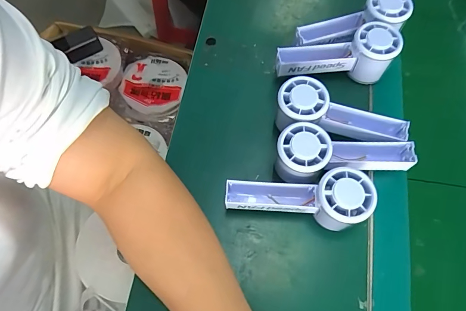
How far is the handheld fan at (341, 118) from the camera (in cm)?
40.3
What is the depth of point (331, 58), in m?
0.410
